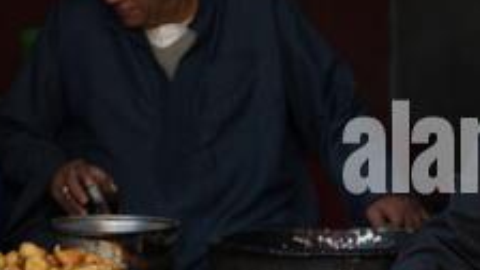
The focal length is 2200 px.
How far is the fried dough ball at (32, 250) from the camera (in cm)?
557.4
